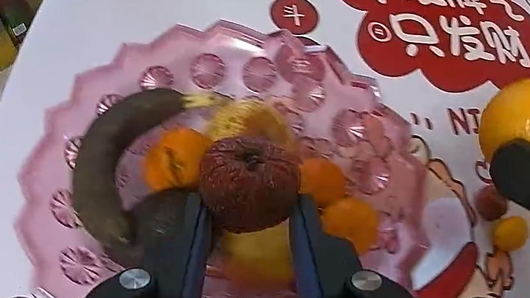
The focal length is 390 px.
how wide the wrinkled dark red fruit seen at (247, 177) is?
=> 3 cm
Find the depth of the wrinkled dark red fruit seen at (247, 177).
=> 11 cm
